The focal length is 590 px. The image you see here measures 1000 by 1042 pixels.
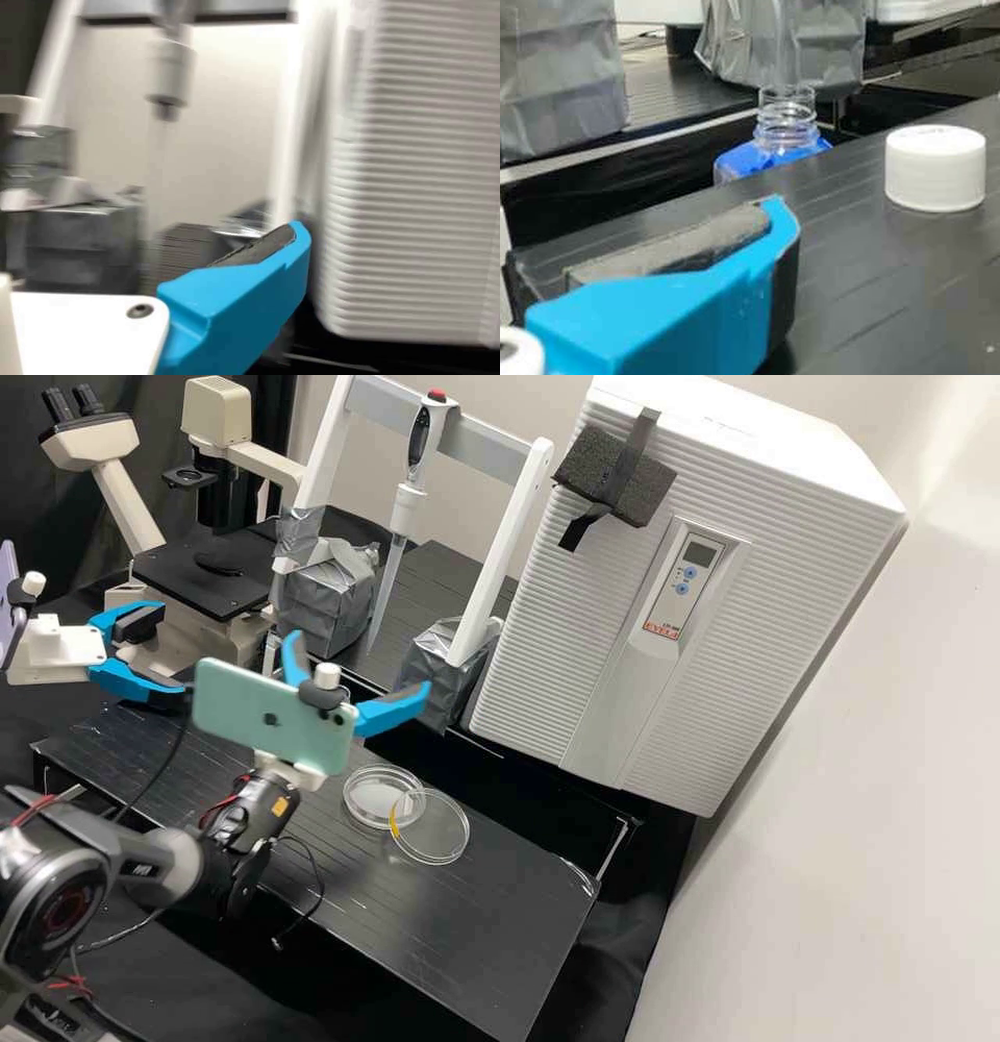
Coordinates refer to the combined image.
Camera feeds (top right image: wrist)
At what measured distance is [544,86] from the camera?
335 millimetres

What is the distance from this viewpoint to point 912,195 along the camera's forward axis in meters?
0.247

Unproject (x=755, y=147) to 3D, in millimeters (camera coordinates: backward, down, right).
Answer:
(-357, -25, 4)

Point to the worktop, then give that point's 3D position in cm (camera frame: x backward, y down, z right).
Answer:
(979, 326), at (-17.5, 3.8, 6.4)

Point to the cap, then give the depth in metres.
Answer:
[934,167], 0.236 metres

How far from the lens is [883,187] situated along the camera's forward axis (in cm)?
27.2

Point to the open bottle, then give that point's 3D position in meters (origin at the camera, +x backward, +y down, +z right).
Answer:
(787, 130), at (-0.346, -0.033, 0.022)

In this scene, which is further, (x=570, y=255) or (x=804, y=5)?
(x=804, y=5)

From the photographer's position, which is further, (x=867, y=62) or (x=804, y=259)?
(x=867, y=62)

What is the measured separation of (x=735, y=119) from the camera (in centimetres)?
44.4

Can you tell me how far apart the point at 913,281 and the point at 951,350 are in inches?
1.36

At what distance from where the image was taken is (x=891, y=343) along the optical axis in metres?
0.169

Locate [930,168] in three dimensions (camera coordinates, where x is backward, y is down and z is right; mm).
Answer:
(-237, -8, 71)

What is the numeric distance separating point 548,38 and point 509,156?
0.073 m

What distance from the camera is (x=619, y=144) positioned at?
38.0 cm

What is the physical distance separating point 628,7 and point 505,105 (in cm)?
39.3

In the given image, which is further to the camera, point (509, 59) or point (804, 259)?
point (509, 59)

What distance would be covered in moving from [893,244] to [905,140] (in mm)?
51

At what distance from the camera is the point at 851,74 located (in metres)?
0.467

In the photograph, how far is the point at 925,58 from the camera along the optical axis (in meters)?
0.584
